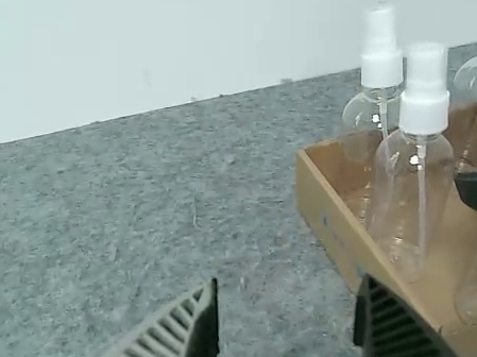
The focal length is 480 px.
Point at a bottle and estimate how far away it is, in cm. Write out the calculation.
Pixel: (413, 182)
Edges: (388, 154), (452, 169)
Size in pixels = sqrt((452 - 388)^2 + (169 - 154)^2) = 66 px
Physical size ≈ 3.4 cm
Distance from the camera = focal length * physical size / size in pixels = 480 * 3.4 / 66 = 24.7 cm
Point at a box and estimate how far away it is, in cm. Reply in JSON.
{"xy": [340, 224], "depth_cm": 25.5}
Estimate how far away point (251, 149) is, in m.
0.361
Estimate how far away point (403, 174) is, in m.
0.246
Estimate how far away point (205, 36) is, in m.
0.413
